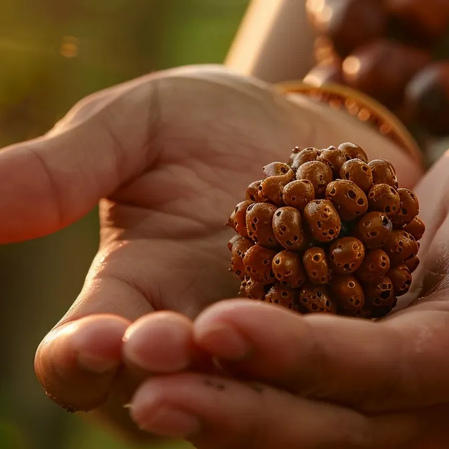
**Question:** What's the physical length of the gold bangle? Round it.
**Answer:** 6 cm

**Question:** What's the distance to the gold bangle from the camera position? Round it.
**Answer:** 41 cm

